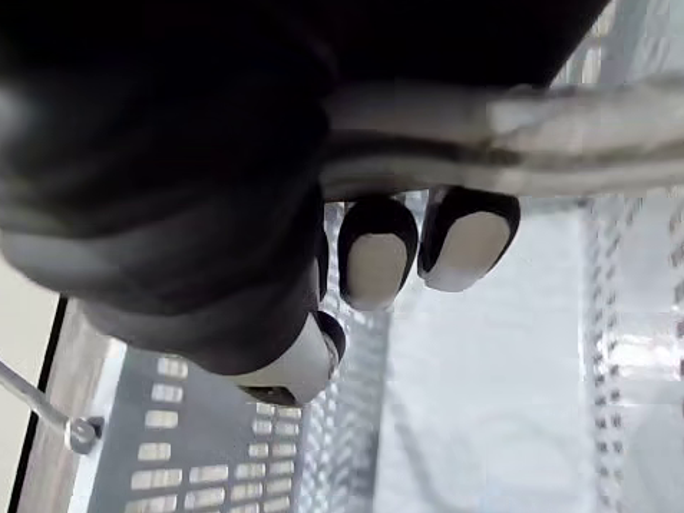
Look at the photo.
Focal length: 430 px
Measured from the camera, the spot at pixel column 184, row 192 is 4.9 cm away.
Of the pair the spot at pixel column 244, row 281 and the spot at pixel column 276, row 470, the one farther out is the spot at pixel column 276, row 470.
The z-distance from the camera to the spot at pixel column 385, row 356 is 35.4 cm.
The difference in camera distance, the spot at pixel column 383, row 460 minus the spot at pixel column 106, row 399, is 12.4 cm.
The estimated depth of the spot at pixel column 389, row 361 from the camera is 35.1 cm.
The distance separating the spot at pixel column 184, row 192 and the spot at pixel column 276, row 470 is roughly 32.2 cm.
